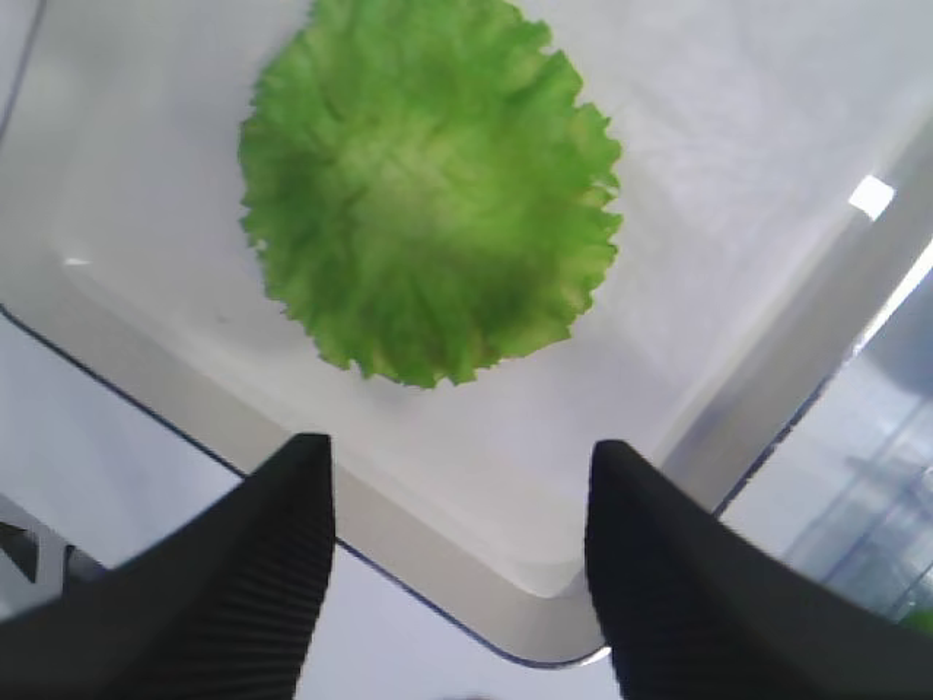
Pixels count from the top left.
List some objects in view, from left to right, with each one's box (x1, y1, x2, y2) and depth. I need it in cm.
white tray: [0, 0, 933, 665], 20.4 cm
green lettuce leaf: [239, 0, 621, 386], 20.9 cm

